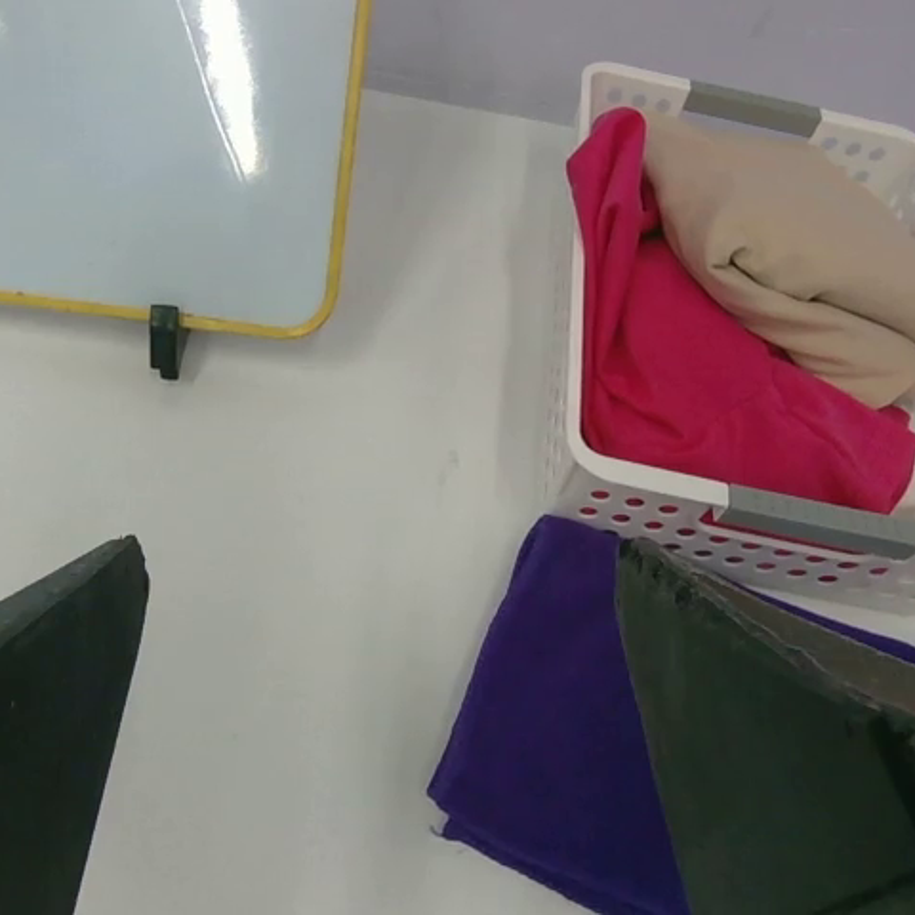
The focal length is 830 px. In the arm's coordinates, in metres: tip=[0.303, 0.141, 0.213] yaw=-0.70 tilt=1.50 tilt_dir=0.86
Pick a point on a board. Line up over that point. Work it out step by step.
Board: at (56, 153)
Spot straight below the gripper: (322, 805)
Error right in the picture: about -0.136 m
Error up in the picture: about 0.256 m
Picture right, in the arm's axes = (cos(yaw), sin(yaw)) = (cos(-0.70), sin(-0.70)) = (0.765, -0.644)
Picture up, in the arm's axes = (-sin(yaw), cos(yaw)) = (0.644, 0.765)
Move = error right * picture right + error up * picture up = -0.136 * (0.765, -0.644) + 0.256 * (0.644, 0.765) = (0.061, 0.283) m
Goal = tip + move = (0.303, 0.141) + (0.061, 0.283) = (0.364, 0.424) m
Length of the move = sqrt(0.061^2 + 0.283^2) = 0.289 m
Lined up already (within 0.02 m)? 0.289 >= 0.02, so no
